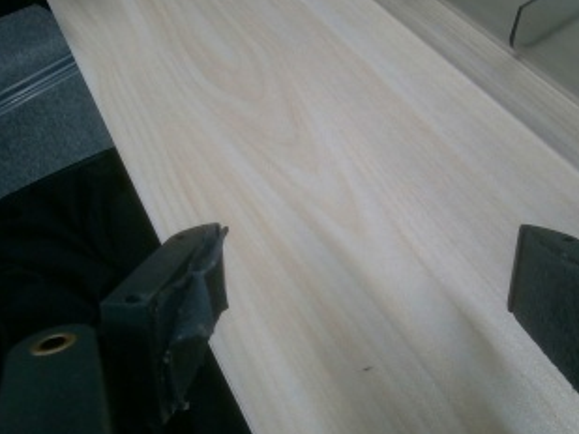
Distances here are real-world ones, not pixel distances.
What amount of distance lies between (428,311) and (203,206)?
9.2 cm

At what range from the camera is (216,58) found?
0.646ft

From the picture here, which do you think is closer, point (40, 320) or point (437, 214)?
point (437, 214)

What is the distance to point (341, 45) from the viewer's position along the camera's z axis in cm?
18.2

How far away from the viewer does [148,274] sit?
74mm

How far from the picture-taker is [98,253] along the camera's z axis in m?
0.269

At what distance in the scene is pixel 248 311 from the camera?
0.456 ft

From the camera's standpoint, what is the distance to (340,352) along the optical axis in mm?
126

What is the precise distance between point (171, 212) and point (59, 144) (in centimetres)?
110.3

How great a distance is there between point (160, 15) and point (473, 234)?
19.2cm

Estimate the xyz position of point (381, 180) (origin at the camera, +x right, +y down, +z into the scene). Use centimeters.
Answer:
(3.4, -1.3, 14.8)

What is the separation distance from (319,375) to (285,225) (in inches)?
2.09

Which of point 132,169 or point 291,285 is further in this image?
point 132,169

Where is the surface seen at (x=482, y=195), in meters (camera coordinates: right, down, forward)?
(0.068, -0.008, 0.137)

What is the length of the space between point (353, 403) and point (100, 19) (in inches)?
9.06

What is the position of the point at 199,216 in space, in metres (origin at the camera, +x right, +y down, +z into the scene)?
(-0.034, 0.000, 0.160)

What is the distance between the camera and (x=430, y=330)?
12.3cm

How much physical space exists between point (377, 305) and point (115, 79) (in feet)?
0.544

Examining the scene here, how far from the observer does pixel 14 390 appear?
0.182 feet

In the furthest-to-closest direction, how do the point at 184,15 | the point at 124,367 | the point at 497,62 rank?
the point at 184,15 → the point at 497,62 → the point at 124,367

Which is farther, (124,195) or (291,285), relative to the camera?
(124,195)

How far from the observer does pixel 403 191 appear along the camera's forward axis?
0.473ft

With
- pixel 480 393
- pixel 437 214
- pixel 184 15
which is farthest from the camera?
pixel 184 15
